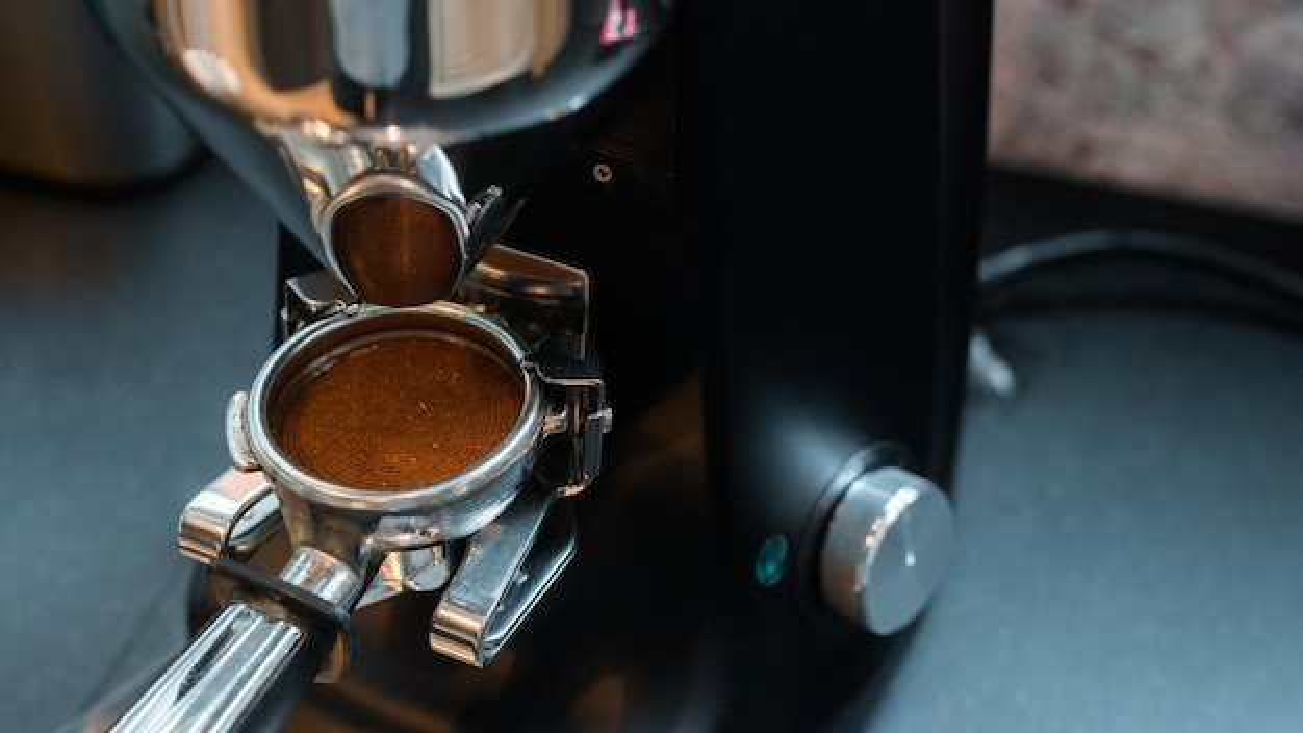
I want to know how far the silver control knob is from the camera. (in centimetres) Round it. Around 58cm.
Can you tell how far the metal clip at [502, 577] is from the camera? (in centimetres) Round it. The camera is 51cm from the metal clip at [502, 577].
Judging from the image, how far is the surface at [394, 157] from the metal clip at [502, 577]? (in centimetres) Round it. Approximately 10cm.
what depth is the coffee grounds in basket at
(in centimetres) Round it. Approximately 53cm.
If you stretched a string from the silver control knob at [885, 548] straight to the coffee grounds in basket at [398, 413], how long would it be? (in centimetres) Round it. Just about 13cm.
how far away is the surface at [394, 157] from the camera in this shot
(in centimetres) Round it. Close to 47cm.
